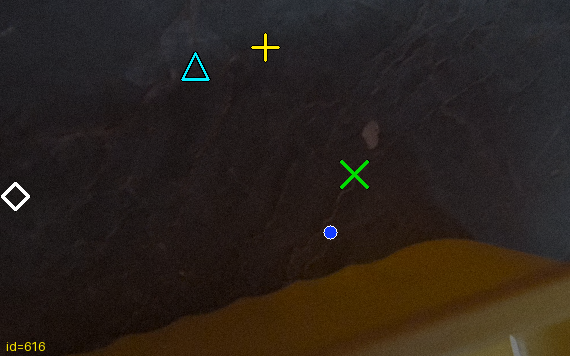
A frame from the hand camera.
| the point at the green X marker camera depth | 11.4 cm |
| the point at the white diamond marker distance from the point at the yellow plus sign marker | 7.6 cm |
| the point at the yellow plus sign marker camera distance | 10.9 cm |
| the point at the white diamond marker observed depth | 10.4 cm |
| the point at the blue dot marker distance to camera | 11.4 cm |
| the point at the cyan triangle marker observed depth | 10.7 cm |
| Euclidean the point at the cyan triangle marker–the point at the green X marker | 5.3 cm |
